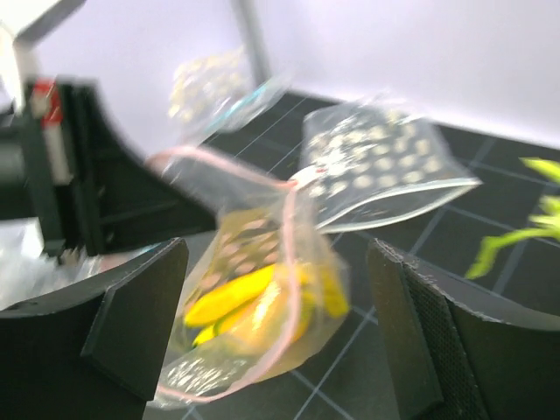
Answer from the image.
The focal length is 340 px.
Distance (the spot at pixel 64,247, the spot at pixel 239,38) (cm): 78.3
depth to the spot at pixel 444,156 (cm): 52.9
depth reading for the spot at pixel 382,87 (cm): 70.5
the spot at pixel 319,101 depth estimate (cm): 80.2
sensor-to-spot at pixel 103,111 distance (cm): 18.4
the spot at pixel 64,247 camera range (cm): 18.0
